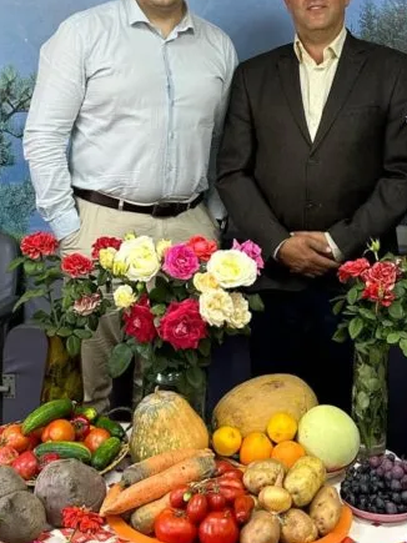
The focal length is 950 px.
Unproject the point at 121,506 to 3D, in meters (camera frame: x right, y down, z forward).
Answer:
(-0.15, 0.43, 1.83)

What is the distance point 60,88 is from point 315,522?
1.65 m

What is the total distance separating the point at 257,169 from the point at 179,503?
1.38 meters

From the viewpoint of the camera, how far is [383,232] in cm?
286

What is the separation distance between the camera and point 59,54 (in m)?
2.93

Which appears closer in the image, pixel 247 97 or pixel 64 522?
pixel 64 522

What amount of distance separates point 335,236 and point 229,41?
78cm

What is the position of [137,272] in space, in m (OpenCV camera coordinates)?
(-0.14, 0.00, 2.05)

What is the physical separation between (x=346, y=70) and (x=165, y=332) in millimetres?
1289

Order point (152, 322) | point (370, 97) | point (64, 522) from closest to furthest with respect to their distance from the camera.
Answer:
point (64, 522) → point (152, 322) → point (370, 97)

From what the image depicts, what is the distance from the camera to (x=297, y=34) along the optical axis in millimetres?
2916

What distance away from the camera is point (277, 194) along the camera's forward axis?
293 cm

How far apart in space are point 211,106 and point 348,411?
108 cm

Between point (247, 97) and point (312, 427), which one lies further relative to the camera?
point (247, 97)

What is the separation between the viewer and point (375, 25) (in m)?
3.51

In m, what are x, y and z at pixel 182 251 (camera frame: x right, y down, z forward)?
(-0.04, -0.04, 2.04)

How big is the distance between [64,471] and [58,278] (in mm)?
545

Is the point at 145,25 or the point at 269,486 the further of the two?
the point at 145,25

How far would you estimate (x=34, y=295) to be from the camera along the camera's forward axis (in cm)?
225

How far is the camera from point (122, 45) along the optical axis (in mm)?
2916

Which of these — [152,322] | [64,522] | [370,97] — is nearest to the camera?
[64,522]

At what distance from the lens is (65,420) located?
212 centimetres

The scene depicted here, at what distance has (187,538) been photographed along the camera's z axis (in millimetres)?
1780
